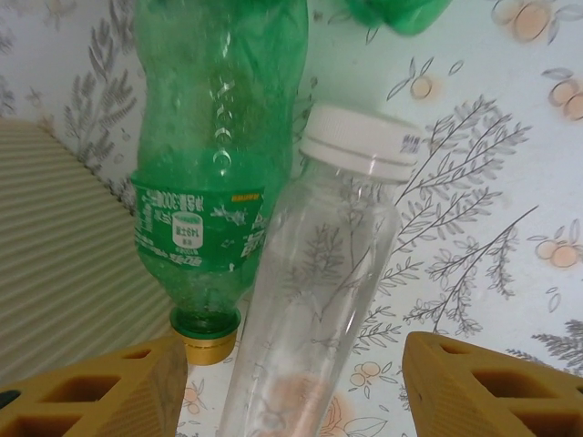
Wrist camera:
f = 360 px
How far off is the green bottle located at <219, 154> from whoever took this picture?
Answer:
about 121 millimeters
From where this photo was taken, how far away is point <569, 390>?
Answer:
about 62 millimeters
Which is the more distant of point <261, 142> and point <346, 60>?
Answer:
point <346, 60>
